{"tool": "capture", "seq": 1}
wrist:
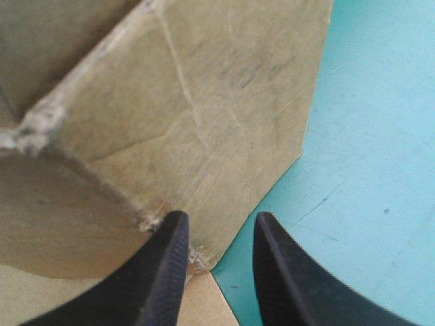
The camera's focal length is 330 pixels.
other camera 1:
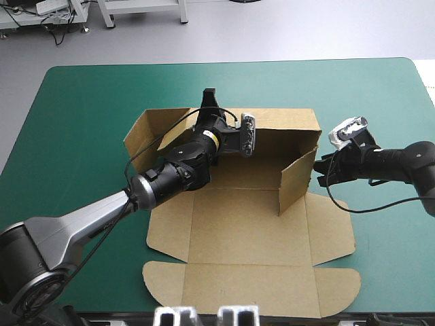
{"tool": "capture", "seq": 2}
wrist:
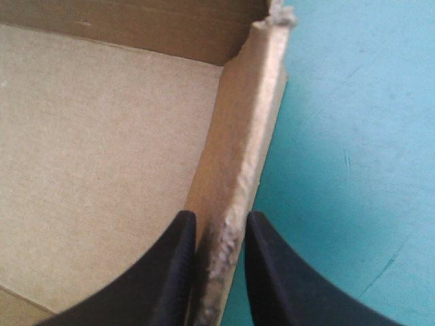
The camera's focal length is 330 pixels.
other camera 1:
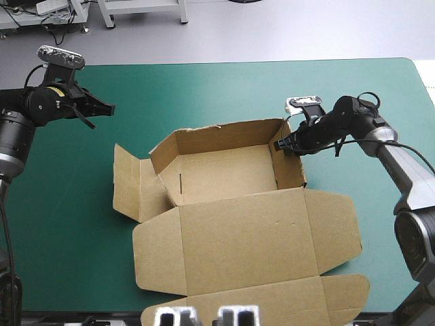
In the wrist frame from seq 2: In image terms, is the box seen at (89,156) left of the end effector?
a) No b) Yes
b
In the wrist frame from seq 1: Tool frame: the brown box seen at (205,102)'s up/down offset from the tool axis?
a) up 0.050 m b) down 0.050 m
a
